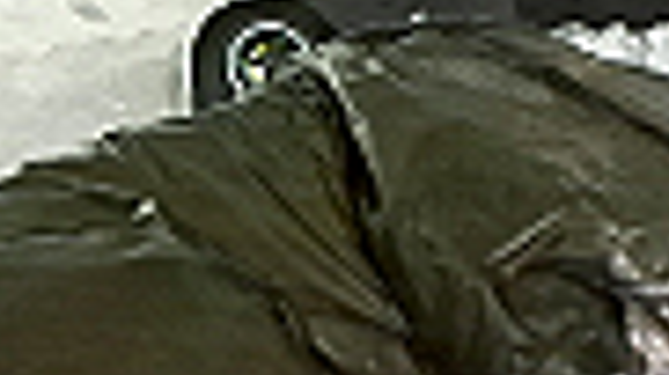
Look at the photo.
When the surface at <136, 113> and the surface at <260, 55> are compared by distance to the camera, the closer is the surface at <260, 55>.
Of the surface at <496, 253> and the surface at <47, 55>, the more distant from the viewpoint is the surface at <47, 55>.
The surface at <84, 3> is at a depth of 0.766 m.
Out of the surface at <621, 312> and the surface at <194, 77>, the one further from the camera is the surface at <194, 77>.
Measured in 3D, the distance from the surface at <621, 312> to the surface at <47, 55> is 0.760 m.
